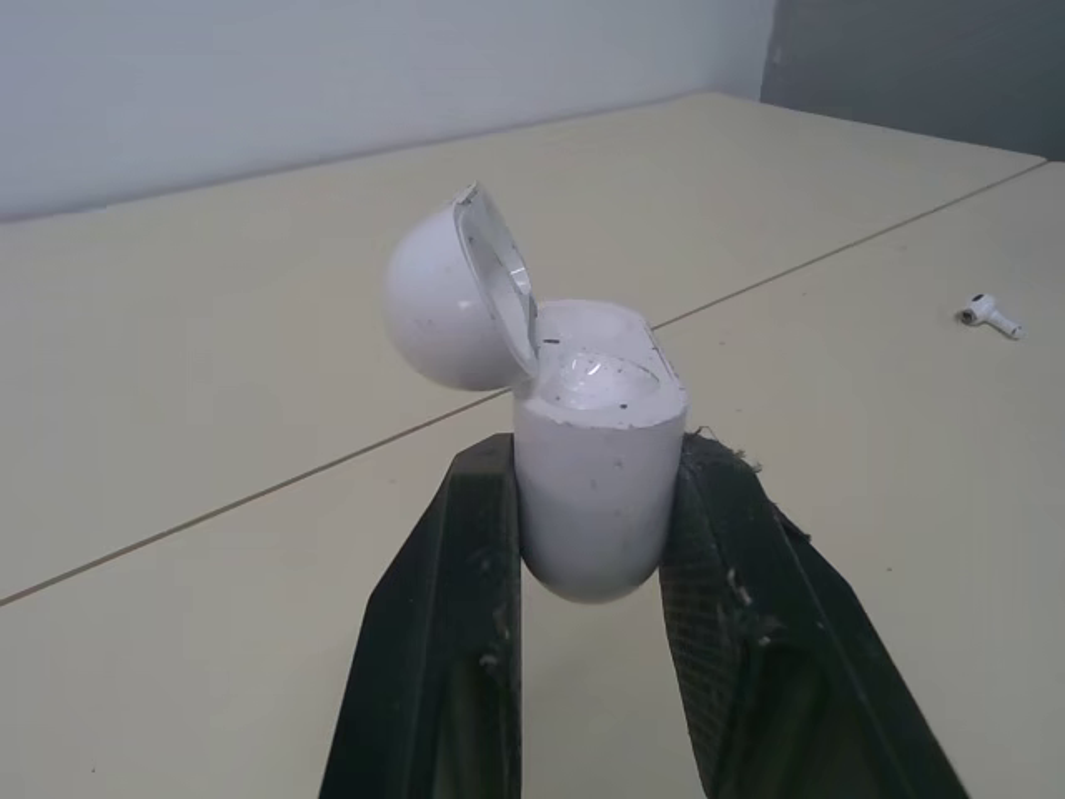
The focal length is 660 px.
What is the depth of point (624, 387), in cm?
7.4
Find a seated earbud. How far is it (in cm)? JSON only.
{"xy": [982, 312], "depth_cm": 32.8}
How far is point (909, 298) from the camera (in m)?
0.358
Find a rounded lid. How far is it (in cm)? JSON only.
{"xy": [460, 307], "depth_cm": 6.8}
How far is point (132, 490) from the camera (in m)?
0.240
